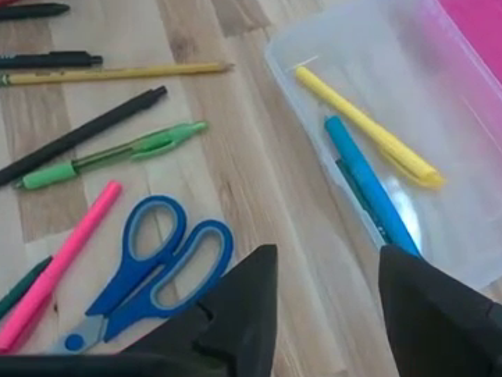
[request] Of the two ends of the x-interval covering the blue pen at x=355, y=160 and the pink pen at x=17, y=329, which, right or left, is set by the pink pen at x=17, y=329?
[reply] left
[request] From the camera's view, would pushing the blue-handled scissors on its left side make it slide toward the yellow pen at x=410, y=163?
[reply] yes
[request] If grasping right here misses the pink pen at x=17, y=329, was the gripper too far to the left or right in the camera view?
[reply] right
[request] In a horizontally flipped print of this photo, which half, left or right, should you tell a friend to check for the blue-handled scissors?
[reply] right
